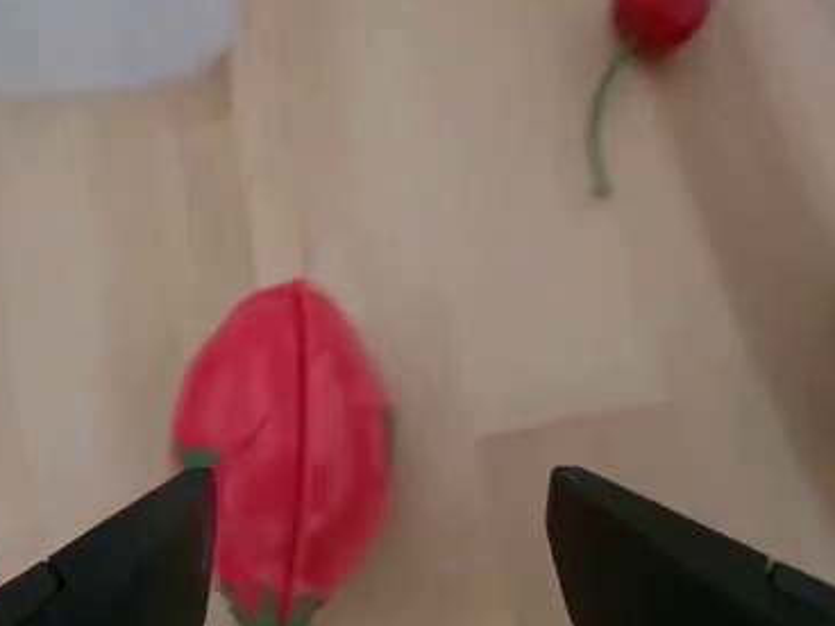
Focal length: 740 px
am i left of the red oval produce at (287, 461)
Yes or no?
no
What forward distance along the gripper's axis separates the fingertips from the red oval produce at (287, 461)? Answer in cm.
2.8 cm
